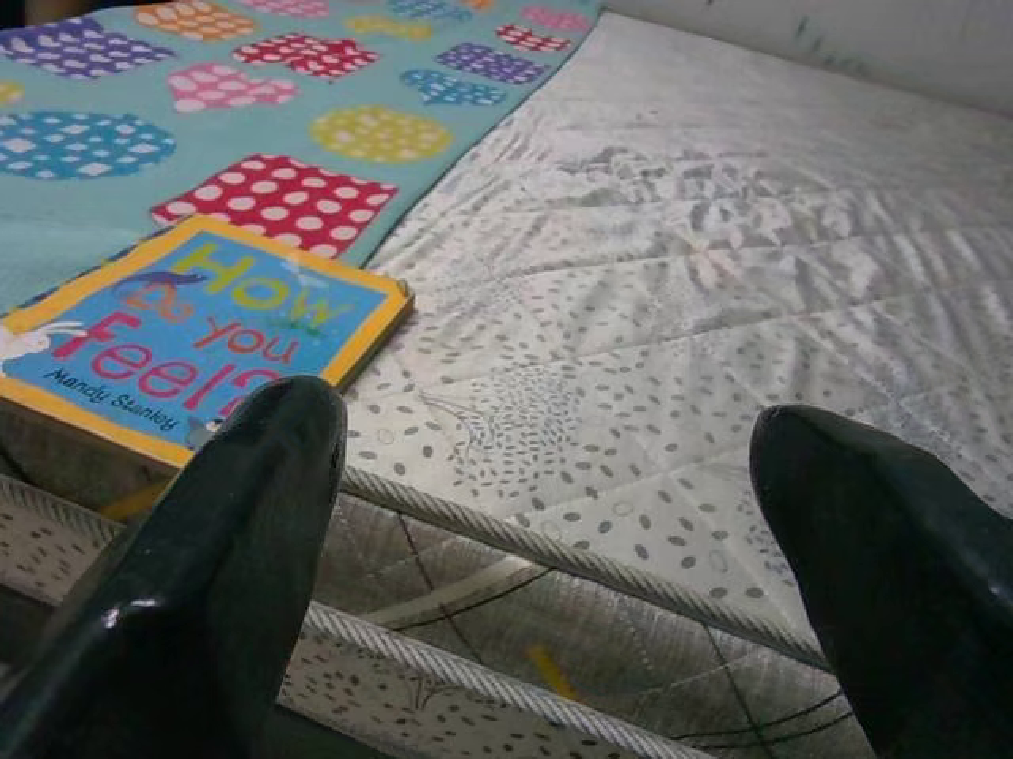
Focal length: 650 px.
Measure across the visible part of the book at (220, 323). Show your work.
Physical span ≈ 18.6 cm
Endpoints: (39, 412), (342, 264)
Span in the image = √((342 - 39)² + (412 - 264)²) = 337 px
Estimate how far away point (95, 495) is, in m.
0.320
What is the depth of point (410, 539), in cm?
29.4
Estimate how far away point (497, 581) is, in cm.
28.9
